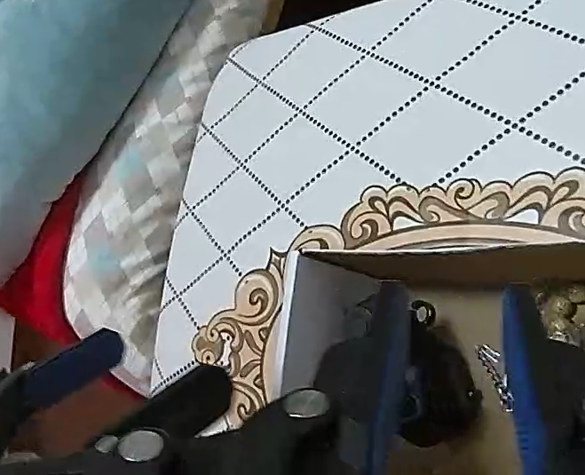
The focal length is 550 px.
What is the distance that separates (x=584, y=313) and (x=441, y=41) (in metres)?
0.181

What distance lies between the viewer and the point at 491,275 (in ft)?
0.712

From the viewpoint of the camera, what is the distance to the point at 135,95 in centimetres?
51.5

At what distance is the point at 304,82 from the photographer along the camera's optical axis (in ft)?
1.237

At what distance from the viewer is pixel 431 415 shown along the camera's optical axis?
8.51 inches

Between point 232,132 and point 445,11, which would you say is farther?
point 232,132

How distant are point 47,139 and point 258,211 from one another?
0.754ft

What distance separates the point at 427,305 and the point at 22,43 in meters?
0.439

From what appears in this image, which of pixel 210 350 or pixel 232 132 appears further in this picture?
pixel 232 132

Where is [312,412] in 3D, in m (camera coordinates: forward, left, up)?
(0.087, -0.002, -0.029)

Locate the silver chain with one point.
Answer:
[502,378]

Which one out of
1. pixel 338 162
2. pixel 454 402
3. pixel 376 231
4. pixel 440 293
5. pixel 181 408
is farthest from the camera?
pixel 338 162

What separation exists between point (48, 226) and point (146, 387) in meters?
0.175

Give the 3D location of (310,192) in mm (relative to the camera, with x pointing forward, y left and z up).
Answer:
(345, -11, 28)

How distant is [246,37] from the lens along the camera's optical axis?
1.714 feet

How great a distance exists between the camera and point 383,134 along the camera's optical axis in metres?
0.313

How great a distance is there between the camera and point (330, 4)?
3.571ft

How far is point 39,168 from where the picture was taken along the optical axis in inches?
18.43
